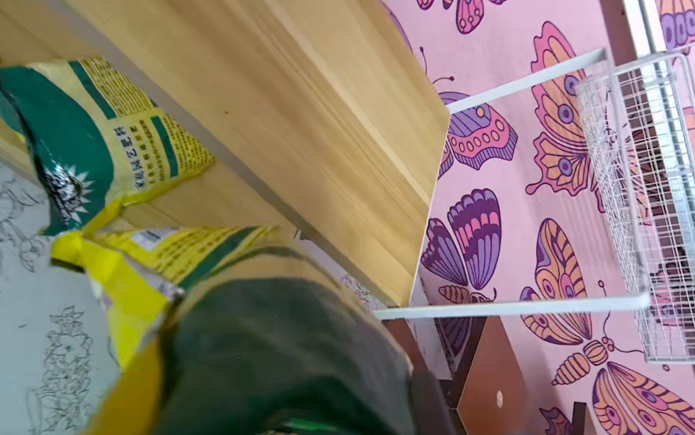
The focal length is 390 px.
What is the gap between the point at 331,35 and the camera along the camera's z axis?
269mm

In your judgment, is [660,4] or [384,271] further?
[660,4]

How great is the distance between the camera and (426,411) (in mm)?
82

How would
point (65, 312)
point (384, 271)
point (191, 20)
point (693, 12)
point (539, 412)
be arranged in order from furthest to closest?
point (539, 412) → point (693, 12) → point (65, 312) → point (384, 271) → point (191, 20)

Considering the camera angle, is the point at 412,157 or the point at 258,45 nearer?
the point at 258,45

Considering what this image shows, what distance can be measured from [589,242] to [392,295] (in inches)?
15.86

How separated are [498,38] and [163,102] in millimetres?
472

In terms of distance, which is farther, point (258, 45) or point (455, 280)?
point (455, 280)

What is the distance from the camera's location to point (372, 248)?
269mm

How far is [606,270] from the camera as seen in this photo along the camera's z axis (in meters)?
0.524

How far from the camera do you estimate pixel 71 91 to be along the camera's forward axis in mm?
295

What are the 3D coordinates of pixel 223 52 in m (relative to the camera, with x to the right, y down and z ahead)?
(-0.062, -0.080, 0.208)

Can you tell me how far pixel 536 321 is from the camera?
61.4 centimetres

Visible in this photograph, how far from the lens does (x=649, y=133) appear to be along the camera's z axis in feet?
1.374

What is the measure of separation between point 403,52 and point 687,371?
0.568 meters

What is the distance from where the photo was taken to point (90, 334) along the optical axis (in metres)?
0.343

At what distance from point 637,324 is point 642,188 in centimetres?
18.1

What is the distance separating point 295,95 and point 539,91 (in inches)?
15.94

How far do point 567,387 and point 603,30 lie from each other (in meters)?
0.515

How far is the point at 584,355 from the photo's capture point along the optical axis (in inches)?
23.09

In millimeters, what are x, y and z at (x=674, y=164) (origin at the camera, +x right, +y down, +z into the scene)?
(382, -56, 399)

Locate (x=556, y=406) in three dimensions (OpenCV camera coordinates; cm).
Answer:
(35.3, 29.4, 64.7)

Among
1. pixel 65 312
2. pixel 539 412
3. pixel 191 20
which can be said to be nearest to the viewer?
pixel 191 20
